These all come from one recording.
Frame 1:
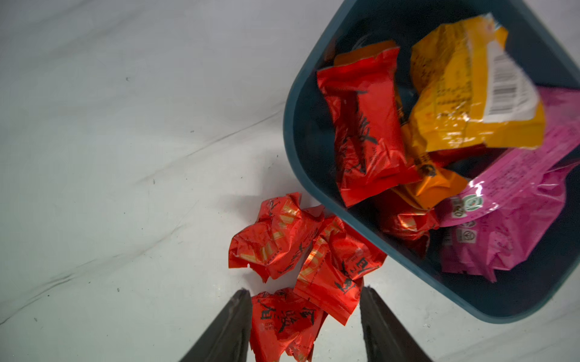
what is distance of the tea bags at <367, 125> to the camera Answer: 0.122 m.
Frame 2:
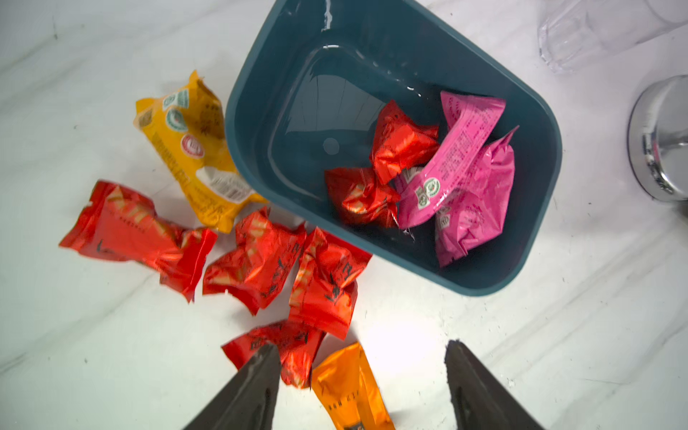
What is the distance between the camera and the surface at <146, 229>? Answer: 0.159 m.
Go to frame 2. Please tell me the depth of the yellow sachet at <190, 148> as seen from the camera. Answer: 0.154 m.
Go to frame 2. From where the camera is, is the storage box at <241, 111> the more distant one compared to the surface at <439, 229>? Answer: No.
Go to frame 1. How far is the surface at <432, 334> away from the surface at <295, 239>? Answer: 0.210 m.
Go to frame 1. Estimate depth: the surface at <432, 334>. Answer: 0.226 m.
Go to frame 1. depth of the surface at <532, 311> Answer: 0.151 m.
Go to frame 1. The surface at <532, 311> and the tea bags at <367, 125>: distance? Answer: 0.185 m.
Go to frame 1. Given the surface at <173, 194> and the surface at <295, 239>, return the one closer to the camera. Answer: The surface at <295, 239>.
